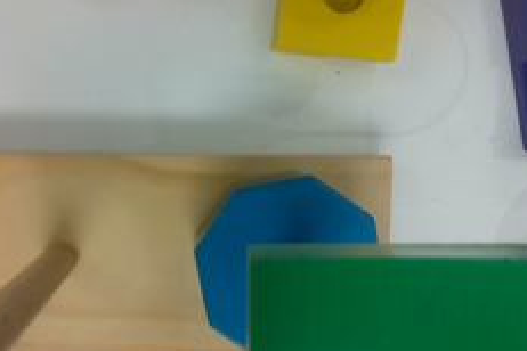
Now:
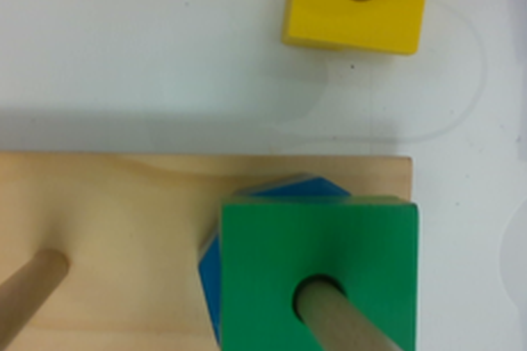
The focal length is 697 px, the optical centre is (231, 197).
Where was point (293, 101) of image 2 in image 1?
[283, 104]
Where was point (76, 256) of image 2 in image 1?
[84, 248]
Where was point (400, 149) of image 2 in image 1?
[382, 147]
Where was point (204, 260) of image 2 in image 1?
[199, 248]
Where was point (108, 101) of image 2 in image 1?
[112, 105]
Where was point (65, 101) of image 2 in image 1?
[72, 106]
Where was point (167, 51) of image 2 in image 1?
[166, 59]
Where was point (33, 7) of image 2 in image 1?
[42, 19]
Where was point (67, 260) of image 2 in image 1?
[76, 253]
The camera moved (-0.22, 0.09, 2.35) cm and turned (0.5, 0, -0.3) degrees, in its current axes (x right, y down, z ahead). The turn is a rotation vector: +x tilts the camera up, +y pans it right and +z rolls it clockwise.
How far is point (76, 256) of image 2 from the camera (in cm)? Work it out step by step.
Same point in image 1: (84, 248)
Lens distortion: small
Corrected for the turn = (84, 248) rotated by (-0.5, 0, 0.3) degrees = (84, 253)
Parallax in x = 84 - 76 = 8 px, too small to triangulate
Estimated depth ≈ 26.7 cm
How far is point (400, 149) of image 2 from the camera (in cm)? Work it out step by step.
Same point in image 1: (382, 147)
Lens distortion: small
Corrected for the turn = (382, 147) rotated by (-0.5, 0, 0.3) degrees = (382, 154)
Parallax in x = 382 - 400 = -18 px
Pixels from centre = 382 - 231 = 151 px
Depth = (focal length × move right - pixels from centre × move ahead) / parallax = (697 × (-0.22) - 151 × 2.35) / (-18) = (-153.34 - 354.85) / (-18) = -508.19 / (-18) = 28.2 cm
